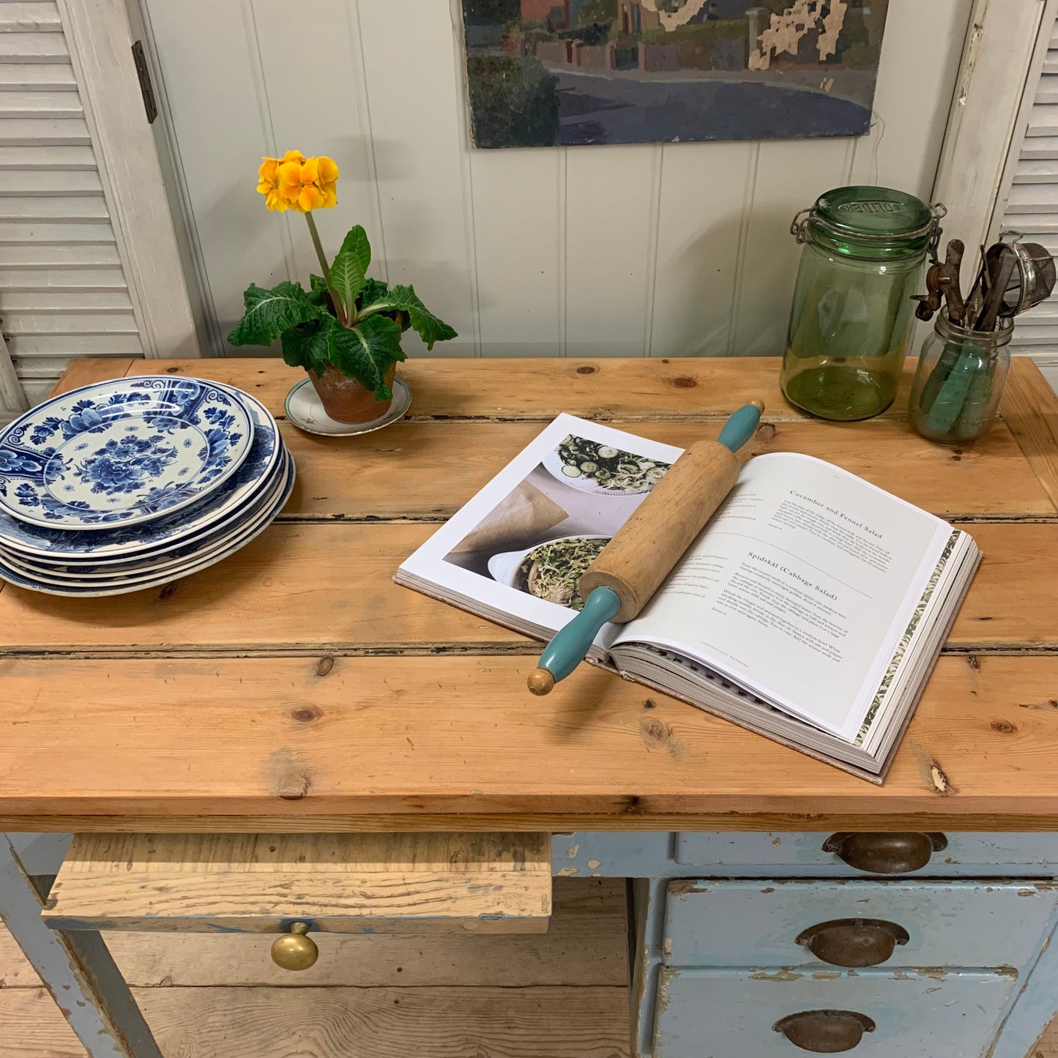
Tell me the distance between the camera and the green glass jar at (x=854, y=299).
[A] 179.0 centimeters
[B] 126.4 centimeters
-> B
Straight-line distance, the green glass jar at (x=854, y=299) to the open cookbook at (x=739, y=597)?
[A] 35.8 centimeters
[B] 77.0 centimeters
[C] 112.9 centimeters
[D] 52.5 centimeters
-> A
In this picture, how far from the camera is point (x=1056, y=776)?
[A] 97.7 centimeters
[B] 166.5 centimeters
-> A
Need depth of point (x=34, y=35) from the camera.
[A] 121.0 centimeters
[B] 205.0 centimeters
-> A
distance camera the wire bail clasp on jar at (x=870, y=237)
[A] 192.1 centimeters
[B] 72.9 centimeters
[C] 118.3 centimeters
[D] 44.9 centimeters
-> C
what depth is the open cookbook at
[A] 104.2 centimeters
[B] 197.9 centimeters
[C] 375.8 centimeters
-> A
